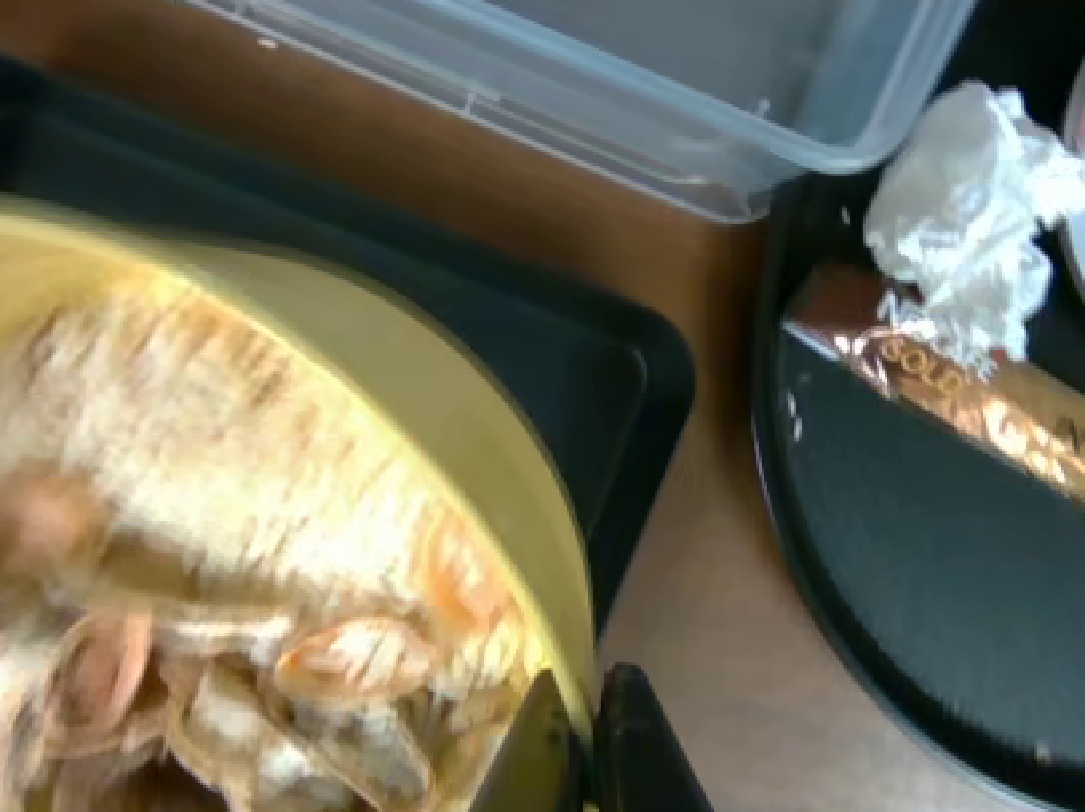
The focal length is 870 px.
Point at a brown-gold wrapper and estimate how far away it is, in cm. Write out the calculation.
Pixel: (1016, 415)
Opposite edges: (992, 451), (1039, 370)
Apparent size = sqrt((1039 - 992)^2 + (451 - 370)^2) = 94 px
Real size: about 3.3 cm
Depth = focal length * real size / apparent size = 870 * 3.3 / 94 = 30.5 cm
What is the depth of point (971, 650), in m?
0.33
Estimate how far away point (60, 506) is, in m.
0.12
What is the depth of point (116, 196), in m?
0.29
